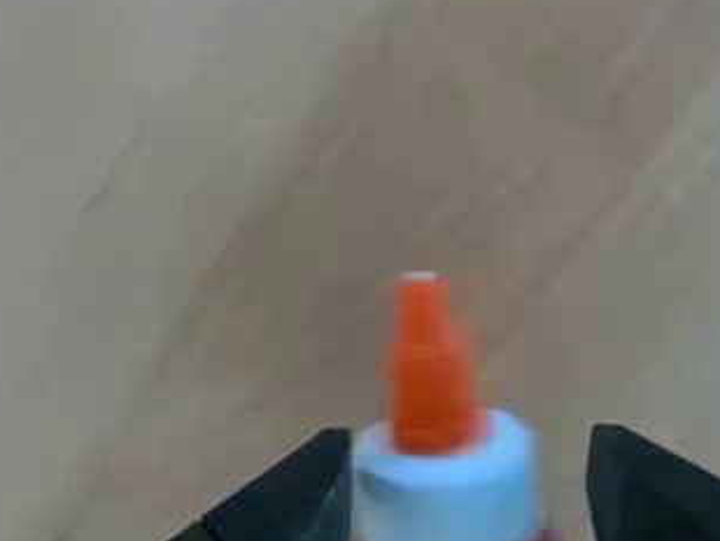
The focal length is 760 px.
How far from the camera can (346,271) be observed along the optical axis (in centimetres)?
12.4

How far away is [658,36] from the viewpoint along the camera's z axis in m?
0.12

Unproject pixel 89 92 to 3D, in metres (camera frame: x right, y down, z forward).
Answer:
(-0.041, -0.027, 0.117)

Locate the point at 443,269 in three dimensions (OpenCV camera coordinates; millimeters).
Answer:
(14, 0, 125)

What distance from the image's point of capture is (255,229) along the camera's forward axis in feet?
0.40

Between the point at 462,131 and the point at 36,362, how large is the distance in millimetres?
80

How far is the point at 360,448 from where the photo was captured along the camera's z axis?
11.4cm

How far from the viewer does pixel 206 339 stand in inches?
4.98

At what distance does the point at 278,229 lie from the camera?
12.2 cm

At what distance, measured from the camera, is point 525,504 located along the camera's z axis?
10.8 centimetres

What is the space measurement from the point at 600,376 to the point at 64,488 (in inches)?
3.80

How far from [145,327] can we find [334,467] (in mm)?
53

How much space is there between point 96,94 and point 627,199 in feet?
0.28

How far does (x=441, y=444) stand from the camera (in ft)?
0.36

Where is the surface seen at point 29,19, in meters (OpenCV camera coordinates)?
(-0.049, -0.037, 0.114)

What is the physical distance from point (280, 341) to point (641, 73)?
2.83 inches

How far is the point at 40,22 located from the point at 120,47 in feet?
0.04

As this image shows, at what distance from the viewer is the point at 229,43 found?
4.56 inches
